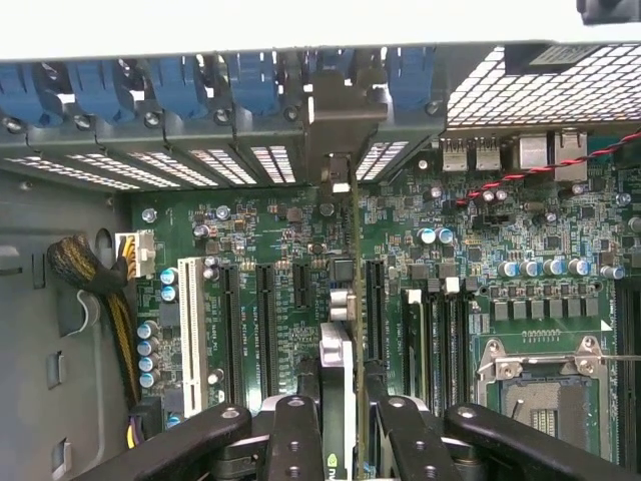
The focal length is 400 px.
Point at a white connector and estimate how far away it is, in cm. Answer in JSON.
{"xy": [143, 237], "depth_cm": 20.5}
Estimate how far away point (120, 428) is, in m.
0.21
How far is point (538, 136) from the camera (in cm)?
19.6
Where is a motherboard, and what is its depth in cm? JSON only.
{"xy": [488, 300], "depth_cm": 22.4}
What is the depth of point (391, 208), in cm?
22.4
